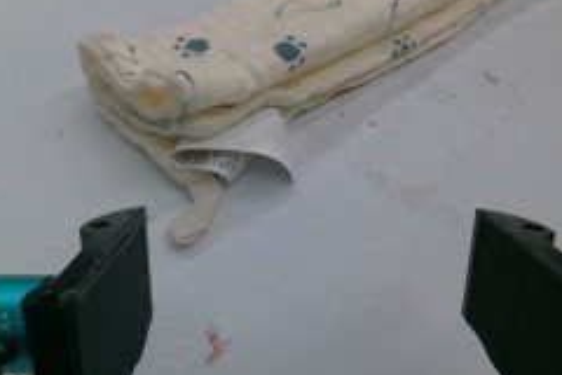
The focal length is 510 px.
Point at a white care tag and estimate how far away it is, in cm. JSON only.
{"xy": [221, 153], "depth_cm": 18.9}
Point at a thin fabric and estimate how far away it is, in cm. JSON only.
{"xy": [291, 45], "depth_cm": 20.0}
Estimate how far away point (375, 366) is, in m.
0.151
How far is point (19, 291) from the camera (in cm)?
7.8
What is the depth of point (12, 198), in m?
0.184
